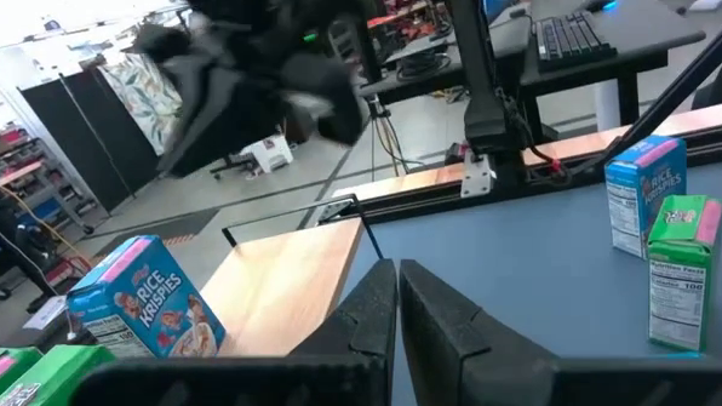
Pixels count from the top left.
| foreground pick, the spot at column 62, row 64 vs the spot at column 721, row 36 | The spot at column 721, row 36 |
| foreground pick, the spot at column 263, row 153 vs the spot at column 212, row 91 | The spot at column 212, row 91 |
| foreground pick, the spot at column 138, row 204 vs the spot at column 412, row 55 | The spot at column 412, row 55 |
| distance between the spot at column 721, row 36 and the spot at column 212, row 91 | 24 inches |
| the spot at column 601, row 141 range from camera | 27 inches |
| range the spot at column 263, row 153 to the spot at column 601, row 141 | 143 inches |
